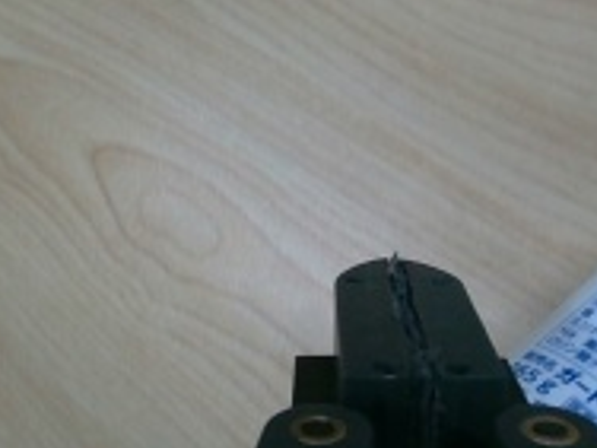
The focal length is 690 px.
Pick the nearer of the point at 554,347 and the point at 389,33. I'd say the point at 554,347.
Where along the depth axis is the point at 382,1, counting from the camera? Report lengths in centimeters. Looks like 17.9 centimeters.
How far away does the point at 344,201 sit from the point where this was shot? Report lengths in centimeters. Close to 15.5 centimeters.
Distance of the point at 433,185 from the lens? Report lengths in centimeters. 15.2 centimeters from the camera.
